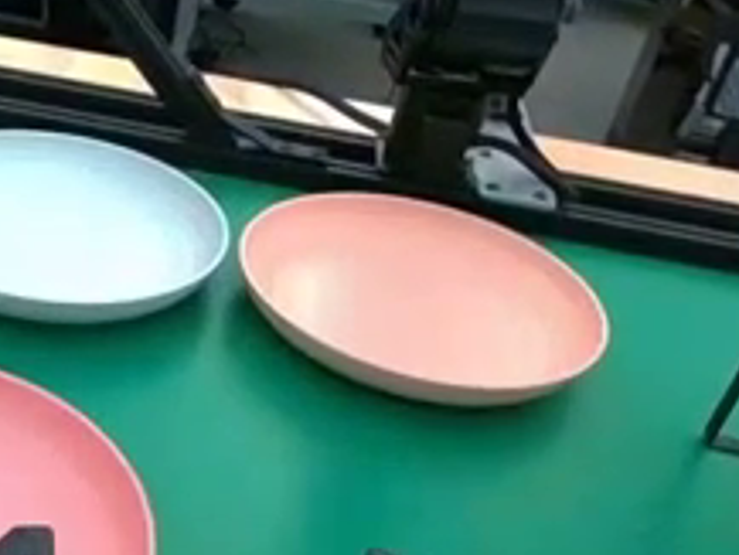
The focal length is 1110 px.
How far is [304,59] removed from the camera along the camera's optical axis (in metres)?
2.799

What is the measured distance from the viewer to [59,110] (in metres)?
0.695

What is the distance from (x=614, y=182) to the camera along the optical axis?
790 mm

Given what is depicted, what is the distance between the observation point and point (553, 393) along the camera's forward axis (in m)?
0.563

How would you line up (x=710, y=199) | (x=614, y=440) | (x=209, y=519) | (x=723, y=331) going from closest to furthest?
(x=209, y=519)
(x=614, y=440)
(x=723, y=331)
(x=710, y=199)

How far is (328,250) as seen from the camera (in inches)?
24.43

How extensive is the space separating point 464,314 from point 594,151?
284 millimetres

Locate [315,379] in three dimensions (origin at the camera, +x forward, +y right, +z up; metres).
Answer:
(0.524, -0.027, -0.048)

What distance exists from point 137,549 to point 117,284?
20.5 centimetres

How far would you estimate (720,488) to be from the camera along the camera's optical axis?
1.745ft

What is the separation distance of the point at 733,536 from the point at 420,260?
0.709 ft

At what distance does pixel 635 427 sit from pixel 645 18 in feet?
11.471

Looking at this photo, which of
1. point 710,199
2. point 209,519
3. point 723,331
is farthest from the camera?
point 710,199

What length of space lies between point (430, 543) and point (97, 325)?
0.185 metres

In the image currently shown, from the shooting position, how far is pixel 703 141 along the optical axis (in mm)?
2792

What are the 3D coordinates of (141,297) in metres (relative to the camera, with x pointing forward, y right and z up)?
(0.508, -0.106, -0.009)

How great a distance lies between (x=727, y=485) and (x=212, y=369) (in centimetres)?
23.2

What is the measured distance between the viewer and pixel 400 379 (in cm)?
51.4

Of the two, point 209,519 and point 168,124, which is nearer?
point 209,519

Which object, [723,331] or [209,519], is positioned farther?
[723,331]

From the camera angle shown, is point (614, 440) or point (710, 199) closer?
point (614, 440)

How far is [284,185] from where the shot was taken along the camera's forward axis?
0.698 metres

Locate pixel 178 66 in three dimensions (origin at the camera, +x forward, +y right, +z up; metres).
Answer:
(0.679, -0.117, 0.128)
